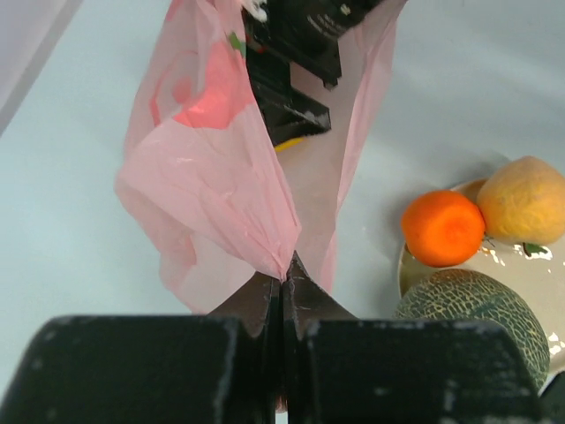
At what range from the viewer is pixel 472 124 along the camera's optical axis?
1.199 feet

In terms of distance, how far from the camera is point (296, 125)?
285mm

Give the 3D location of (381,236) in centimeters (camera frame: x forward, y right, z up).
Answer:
(37.4, 10.6, -2.8)

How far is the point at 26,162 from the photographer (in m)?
0.446

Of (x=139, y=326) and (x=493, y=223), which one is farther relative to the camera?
(x=493, y=223)

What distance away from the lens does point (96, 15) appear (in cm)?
44.2

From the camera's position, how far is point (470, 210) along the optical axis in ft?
1.003

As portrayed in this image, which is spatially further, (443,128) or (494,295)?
(443,128)

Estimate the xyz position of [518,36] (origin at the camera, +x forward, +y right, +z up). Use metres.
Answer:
(0.362, 0.247, 0.183)

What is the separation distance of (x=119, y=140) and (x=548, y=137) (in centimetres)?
48.4

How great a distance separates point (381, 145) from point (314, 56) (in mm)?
149

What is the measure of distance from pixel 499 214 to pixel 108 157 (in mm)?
433

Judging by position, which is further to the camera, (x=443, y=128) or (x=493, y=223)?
(x=443, y=128)

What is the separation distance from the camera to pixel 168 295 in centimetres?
40.9

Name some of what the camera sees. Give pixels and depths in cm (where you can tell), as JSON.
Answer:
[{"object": "bag", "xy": [221, 185]}, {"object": "plate", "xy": [508, 265], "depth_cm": 35.1}, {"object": "melon", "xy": [472, 308], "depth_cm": 25.7}, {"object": "yellow-orange fruit", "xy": [526, 200], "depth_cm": 28.3}]

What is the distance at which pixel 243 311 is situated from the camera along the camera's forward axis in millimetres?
82

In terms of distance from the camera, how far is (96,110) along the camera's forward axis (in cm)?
43.4

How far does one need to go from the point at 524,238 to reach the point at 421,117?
15.9 cm
